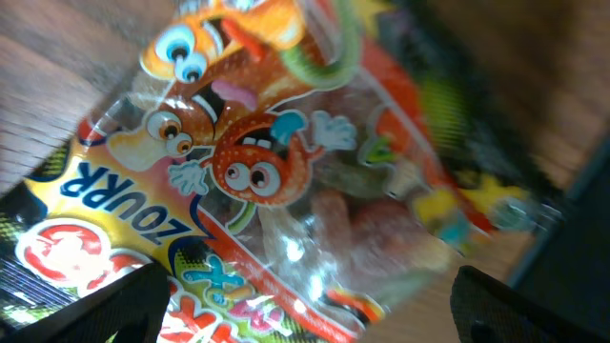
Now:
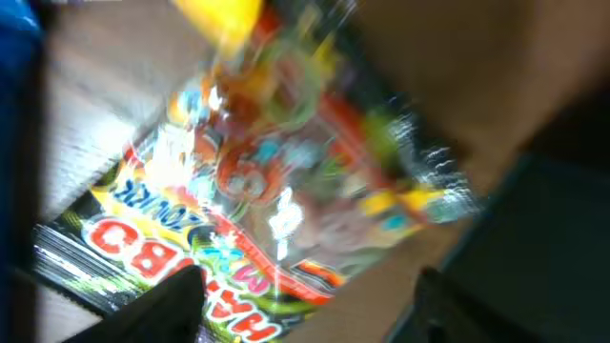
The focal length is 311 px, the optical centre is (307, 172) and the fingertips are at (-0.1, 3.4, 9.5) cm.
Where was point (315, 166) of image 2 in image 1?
[352, 151]
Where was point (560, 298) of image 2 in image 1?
out of view
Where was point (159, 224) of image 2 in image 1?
[130, 227]
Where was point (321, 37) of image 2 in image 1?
out of view
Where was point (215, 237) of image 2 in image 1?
[207, 253]
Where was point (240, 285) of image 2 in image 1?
[240, 321]
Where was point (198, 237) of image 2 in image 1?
[183, 252]
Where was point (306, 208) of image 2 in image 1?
[338, 211]
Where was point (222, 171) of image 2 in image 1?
[221, 155]
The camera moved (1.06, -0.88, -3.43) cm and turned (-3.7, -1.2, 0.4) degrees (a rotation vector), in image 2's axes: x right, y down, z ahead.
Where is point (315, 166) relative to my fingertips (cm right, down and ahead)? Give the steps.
In image 1: (352, 151)
Lens distortion: small
Without the rotation = (352, 151) rotated by (3.7, 1.2, -0.4) degrees = (359, 130)
Parallax in x = 359 - 315 = 44 px
Pixels from centre = 359 - 307 = 52 px
Depth = (focal length * move right - pixels from centre * move ahead) / parallax = (311 * 1.06 - 52 * (-3.43)) / 44 = (329.66 - (-178.36)) / 44 = 508.02 / 44 = 11.5 cm
Right of the camera = (x - centre x) * depth / focal length = (315 - 307) * 11.5 / 311 = 0.3 cm
Down from the camera = (y - centre y) * depth / focal length = (166 - 172) * 11.5 / 311 = -0.2 cm
From the fingertips = (right, down, depth) - fingertips = (0.3, -0.2, 11.5) - (-0.1, 3.4, 9.5) = (0.4, -3.6, 2.0) cm
Would closing now pinch that exact spot? no
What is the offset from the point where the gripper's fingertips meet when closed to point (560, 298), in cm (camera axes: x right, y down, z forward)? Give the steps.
In image 1: out of view, so can't triangulate
Estimated depth ~ 11.0 cm
Right of the camera ~ 9.1 cm
Down from the camera ~ 4.6 cm
From the fingertips = (right, down, depth) - fingertips = (9.1, 4.6, 11.0) - (-0.1, 3.4, 9.5) = (9.2, 1.2, 1.5) cm
Would closing now pinch that exact spot? no
